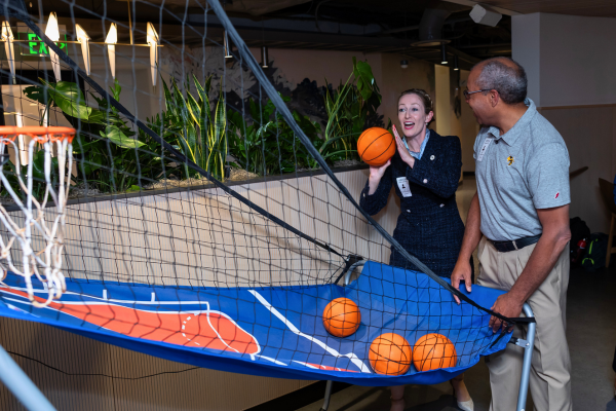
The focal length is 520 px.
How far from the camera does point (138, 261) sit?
202 cm

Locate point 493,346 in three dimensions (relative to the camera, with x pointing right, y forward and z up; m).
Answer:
(0.61, 1.70, -0.47)

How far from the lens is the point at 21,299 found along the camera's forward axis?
51.2 inches

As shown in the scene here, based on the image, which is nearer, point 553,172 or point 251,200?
point 553,172

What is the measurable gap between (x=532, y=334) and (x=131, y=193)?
1.54 m

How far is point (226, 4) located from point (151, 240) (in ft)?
8.07

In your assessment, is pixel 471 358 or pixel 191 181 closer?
pixel 471 358

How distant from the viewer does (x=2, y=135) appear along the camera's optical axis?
4.15ft

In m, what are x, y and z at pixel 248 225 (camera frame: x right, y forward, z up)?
(-0.27, 2.33, -0.09)

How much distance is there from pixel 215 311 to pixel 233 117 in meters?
1.23

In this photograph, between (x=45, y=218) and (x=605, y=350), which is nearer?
(x=45, y=218)

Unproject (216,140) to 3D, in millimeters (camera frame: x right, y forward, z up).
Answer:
(-416, 2330, 295)

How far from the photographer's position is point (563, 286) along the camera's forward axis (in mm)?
1864

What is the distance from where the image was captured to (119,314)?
1534 mm

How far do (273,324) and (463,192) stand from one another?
308 centimetres

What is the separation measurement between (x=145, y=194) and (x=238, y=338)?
29.3 inches

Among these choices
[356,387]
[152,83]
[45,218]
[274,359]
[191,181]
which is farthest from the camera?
[152,83]

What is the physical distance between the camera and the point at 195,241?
2.16m

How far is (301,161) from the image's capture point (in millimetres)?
2721

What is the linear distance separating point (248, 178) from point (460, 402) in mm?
1487

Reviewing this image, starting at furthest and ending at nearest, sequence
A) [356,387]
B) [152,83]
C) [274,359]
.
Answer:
[152,83] > [356,387] > [274,359]

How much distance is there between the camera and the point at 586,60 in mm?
3383

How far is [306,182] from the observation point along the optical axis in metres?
2.52
